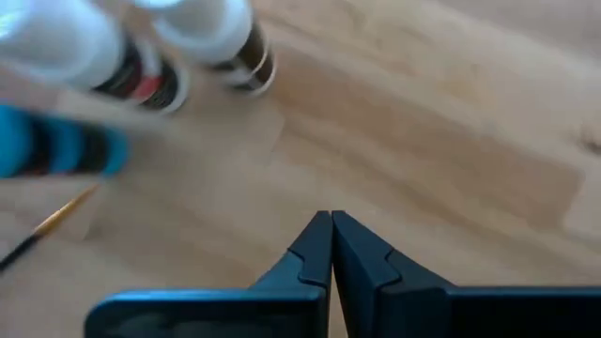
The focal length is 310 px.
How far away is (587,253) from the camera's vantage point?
0.563ft

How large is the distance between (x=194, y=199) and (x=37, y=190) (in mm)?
105

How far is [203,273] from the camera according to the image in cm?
18.6

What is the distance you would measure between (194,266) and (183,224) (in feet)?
0.086

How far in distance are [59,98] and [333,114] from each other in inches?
6.85

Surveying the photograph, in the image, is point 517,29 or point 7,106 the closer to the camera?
point 7,106

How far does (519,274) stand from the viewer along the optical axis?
17.4 cm

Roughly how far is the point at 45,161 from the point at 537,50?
0.261 m

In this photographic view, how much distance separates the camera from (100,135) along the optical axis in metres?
0.165

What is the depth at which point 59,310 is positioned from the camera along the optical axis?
19.2 cm

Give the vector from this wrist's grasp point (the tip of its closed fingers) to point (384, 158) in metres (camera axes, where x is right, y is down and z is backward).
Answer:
(0.035, -0.025, -0.070)

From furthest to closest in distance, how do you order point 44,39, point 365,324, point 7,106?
point 7,106 → point 44,39 → point 365,324

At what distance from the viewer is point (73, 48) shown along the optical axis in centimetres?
10.6

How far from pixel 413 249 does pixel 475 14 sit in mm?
141

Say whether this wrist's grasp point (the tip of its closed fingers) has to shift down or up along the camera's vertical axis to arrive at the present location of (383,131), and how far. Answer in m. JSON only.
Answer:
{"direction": "up", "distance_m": 0.040}

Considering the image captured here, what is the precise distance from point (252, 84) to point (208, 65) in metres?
0.036

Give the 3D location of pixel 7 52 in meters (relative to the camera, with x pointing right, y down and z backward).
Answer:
(-0.094, -0.037, -0.095)

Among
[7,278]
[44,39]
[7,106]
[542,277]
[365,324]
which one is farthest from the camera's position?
[7,278]

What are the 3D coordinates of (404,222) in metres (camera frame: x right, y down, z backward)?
(0.057, 0.032, -0.178)

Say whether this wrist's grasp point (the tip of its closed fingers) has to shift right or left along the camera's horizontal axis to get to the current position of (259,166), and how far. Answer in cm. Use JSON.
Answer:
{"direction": "left", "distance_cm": 3.9}

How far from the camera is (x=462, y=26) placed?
17.5 cm

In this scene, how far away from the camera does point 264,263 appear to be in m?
0.183

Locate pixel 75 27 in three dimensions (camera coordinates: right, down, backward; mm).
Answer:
(-80, -49, -104)

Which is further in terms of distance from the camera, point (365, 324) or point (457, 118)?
point (457, 118)

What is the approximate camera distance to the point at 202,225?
18.6 centimetres

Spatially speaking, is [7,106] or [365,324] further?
[7,106]

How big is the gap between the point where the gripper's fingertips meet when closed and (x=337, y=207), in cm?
7.2
